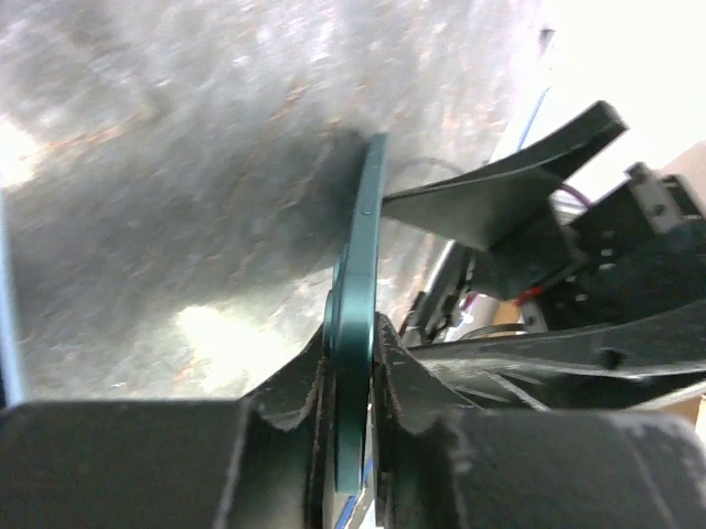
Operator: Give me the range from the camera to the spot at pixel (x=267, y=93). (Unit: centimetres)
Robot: The spot at pixel (x=267, y=93) sits about 14.5 centimetres away.
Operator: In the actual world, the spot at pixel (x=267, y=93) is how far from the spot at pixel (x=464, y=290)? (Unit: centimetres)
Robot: It comes to 30.6 centimetres.
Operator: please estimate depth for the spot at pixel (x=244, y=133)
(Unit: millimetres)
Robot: 142 millimetres.
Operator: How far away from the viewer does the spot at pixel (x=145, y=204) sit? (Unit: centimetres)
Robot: I'd estimate 11.8 centimetres.
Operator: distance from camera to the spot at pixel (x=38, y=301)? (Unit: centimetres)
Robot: Approximately 10.1 centimetres.
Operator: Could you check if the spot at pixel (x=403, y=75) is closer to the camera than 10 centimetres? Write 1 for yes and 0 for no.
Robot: 0
